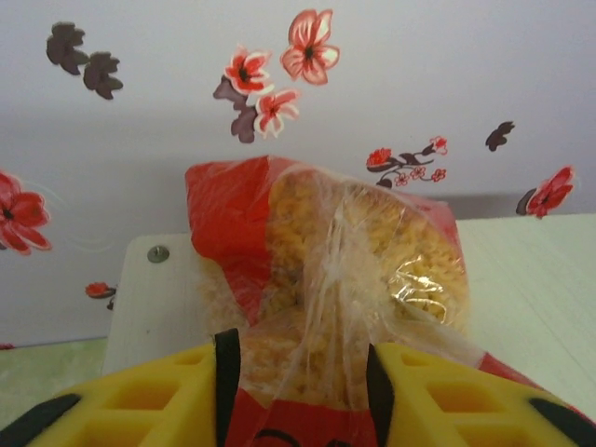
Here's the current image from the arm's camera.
Along the camera's viewing axis, the surface at column 14, row 402 is 46.5 centimeters out.
Along the camera's viewing axis, the surface at column 157, row 323 is 18.5 centimeters out.
Along the camera's viewing axis, the surface at column 389, row 391 is 7.4 centimeters out.
Along the camera's viewing axis, the surface at column 529, row 351 is 19.5 centimeters out.
Along the camera's viewing axis, the surface at column 255, row 244 is 16.9 centimeters out.
Along the camera's viewing axis, the surface at column 223, row 284 is 19.9 centimeters out.
The surface at column 394, row 107 lies at roughly 41.0 centimeters from the camera.
The distance separating the surface at column 389, row 391 and the surface at column 14, row 402 is roughly 58.1 centimeters.
